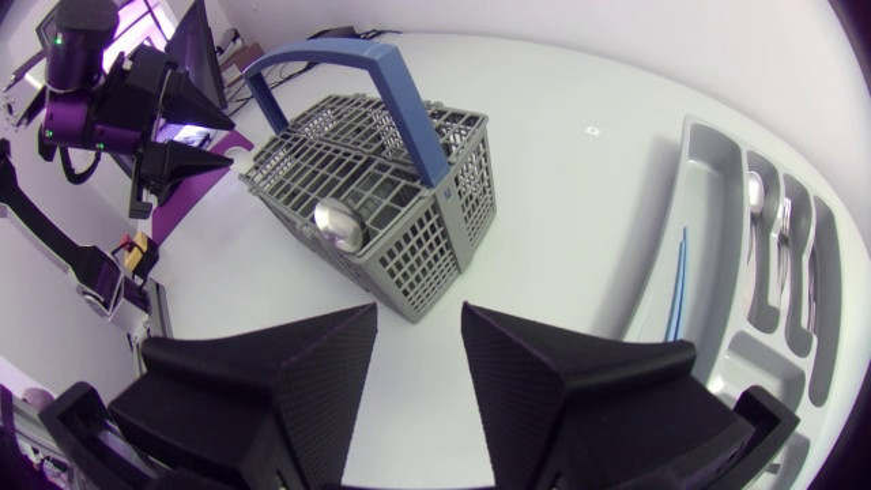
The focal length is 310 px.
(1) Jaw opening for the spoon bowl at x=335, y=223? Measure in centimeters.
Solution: 2.1 centimeters
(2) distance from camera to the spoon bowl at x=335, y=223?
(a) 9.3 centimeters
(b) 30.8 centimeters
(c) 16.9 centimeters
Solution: (c)
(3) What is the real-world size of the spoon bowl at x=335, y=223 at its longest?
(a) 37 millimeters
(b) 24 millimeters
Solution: (a)
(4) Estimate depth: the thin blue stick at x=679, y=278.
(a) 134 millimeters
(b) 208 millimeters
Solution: (b)
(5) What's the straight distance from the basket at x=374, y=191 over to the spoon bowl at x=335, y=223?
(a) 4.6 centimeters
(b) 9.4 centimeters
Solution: (a)
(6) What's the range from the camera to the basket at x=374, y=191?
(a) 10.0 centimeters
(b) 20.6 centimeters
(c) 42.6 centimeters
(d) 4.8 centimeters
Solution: (b)
